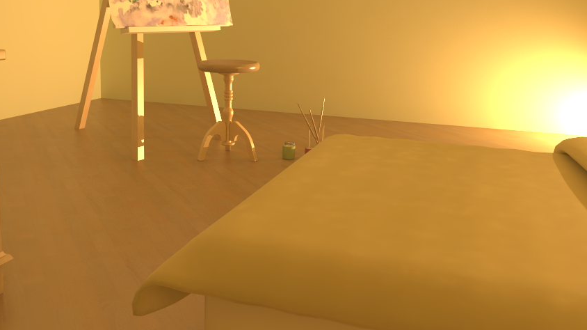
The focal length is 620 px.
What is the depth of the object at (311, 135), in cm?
371.6
